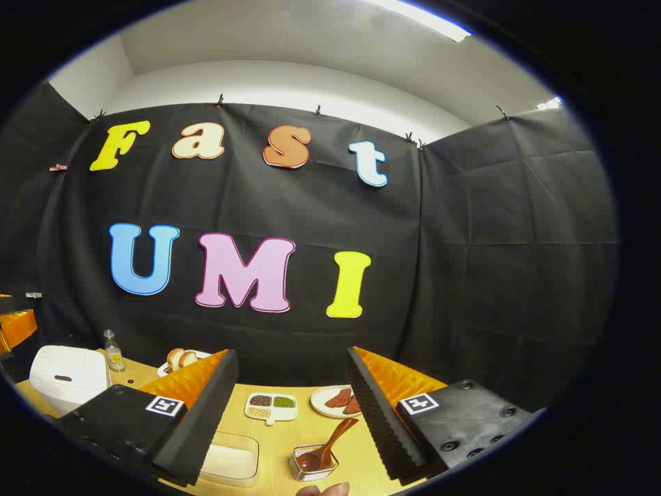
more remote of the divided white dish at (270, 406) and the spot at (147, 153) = spot at (147, 153)
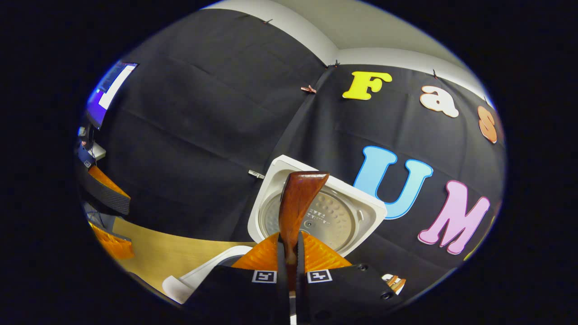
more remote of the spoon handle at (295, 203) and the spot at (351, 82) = spot at (351, 82)
